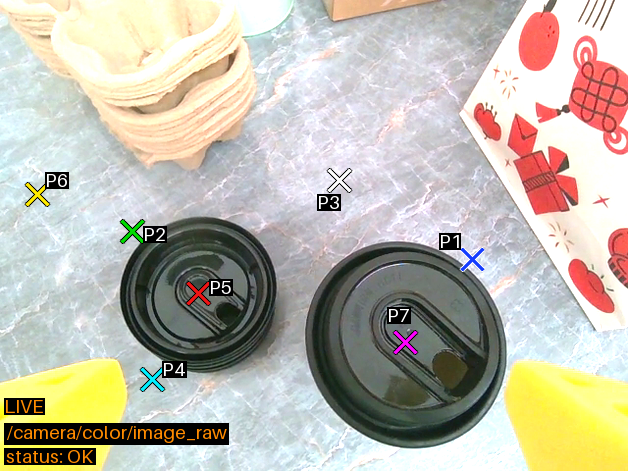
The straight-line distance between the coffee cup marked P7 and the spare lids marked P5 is 13.7 centimeters.
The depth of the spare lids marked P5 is 24.2 centimeters.
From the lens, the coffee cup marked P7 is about 16.2 centimeters away.
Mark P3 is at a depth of 32.5 centimeters.
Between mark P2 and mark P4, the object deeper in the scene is mark P2.
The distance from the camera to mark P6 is 31.8 centimeters.
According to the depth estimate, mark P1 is 30.0 centimeters from the camera.
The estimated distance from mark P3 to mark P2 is 17.4 centimeters.
